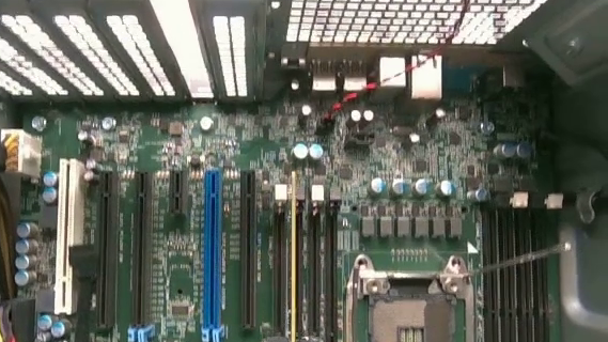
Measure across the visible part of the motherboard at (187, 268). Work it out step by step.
Physical size ~ 27.4 cm
Edges: (16, 277), (483, 255)
Size in pixels = sqrt((483 - 16)**2 + (277 - 255)**2) = 468 px
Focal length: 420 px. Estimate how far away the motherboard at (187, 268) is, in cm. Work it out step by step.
Distance = focal length * physical size / size in pixels = 420 * 27.4 / 468 = 24.6 cm
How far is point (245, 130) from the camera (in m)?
0.254
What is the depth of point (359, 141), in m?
0.242
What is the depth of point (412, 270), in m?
0.249
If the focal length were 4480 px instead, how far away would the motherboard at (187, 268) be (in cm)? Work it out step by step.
Distance = focal length * physical size / size in pixels = 4480 * 27.4 / 468 = 262.3 cm
